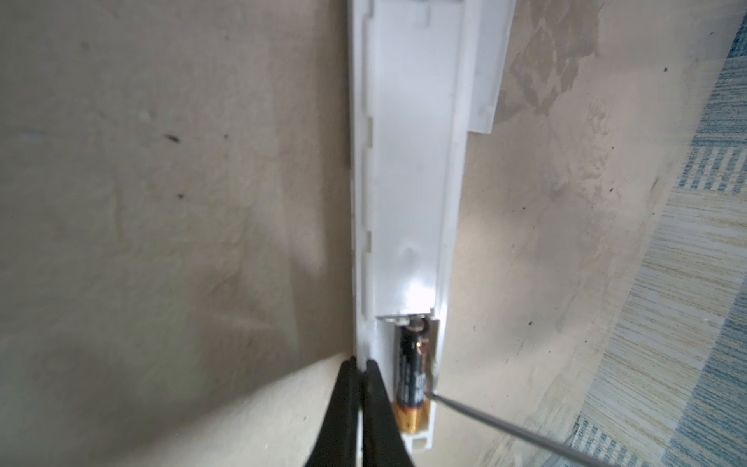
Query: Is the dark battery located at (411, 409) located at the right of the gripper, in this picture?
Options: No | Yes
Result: Yes
